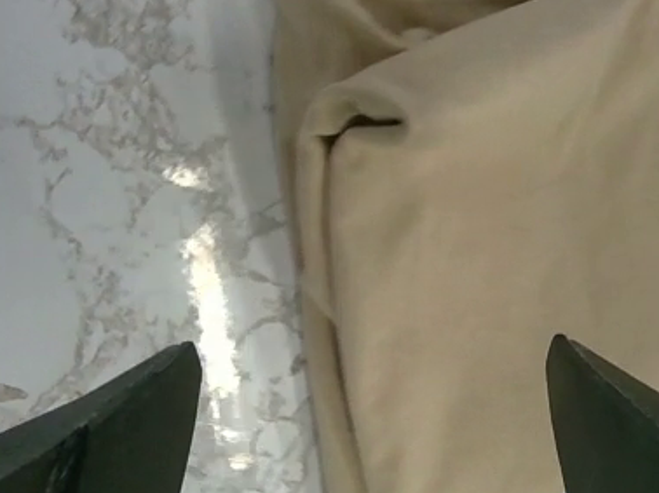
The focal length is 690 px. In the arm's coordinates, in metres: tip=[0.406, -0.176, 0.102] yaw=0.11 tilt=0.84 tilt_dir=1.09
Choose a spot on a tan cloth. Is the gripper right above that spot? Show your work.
Tan cloth: at (529, 115)
Where the gripper would land: (229, 285)
Offset right in the picture ≈ 0.087 m
Offset up in the picture ≈ 0.053 m
Picture right, in the arm's axes = (cos(yaw), sin(yaw)) = (cos(0.11), sin(0.11)) = (0.994, 0.110)
Picture up, in the arm's axes = (-sin(yaw), cos(yaw)) = (-0.110, 0.994)
Move = offset right × picture right + offset up × picture up = 0.087 × (0.994, 0.110) + 0.053 × (-0.110, 0.994) = (0.081, 0.062) m
Goal = tip + move = (0.406, -0.176) + (0.081, 0.062) = (0.487, -0.114) m
Length of the move = √(0.081² + 0.062²) = 0.102 m
Lined up (within 0.02 m)? 0.102 ≥ 0.02, so no
